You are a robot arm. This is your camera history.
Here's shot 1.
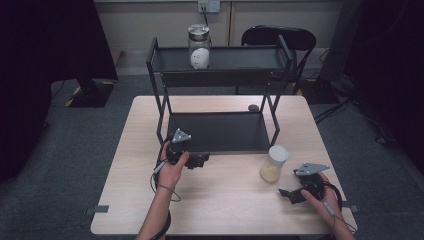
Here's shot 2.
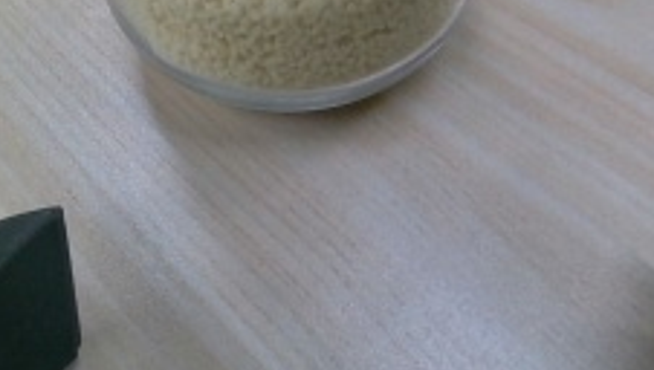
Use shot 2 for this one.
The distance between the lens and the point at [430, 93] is 12.7cm.
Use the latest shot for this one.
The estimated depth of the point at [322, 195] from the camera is 11.6cm.
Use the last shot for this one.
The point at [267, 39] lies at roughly 10.0cm from the camera.
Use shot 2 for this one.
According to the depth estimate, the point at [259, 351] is 10.2cm from the camera.
